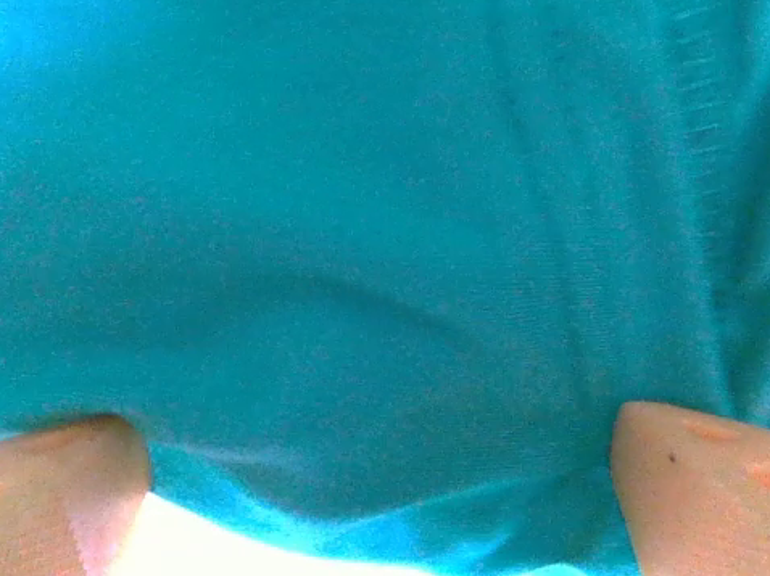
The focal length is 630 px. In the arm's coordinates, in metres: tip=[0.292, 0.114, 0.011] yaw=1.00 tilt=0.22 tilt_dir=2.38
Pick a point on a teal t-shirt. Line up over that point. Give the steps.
Teal t-shirt: pixel (355, 148)
Going straight down, the gripper lands at: (380, 435)
Gap right in the picture ~ -0.002 m
Gap up in the picture ~ 0.042 m
Picture right, in the arm's axes = (cos(yaw), sin(yaw)) = (cos(1.00), sin(1.00)) = (0.540, 0.841)
Picture up, in the arm's axes = (-sin(yaw), cos(yaw)) = (-0.841, 0.540)
Move = gap right * picture right + gap up * picture up = -0.002 * (0.540, 0.841) + 0.042 * (-0.841, 0.540) = (-0.036, 0.021) m
Goal = tip + move = (0.292, 0.114) + (-0.036, 0.021) = (0.256, 0.135) m
Distance to move = sqrt((-0.036)**2 + 0.021**2) = 0.042 m
Lined up already (within 0.02 m)? 0.042 >= 0.02, so no
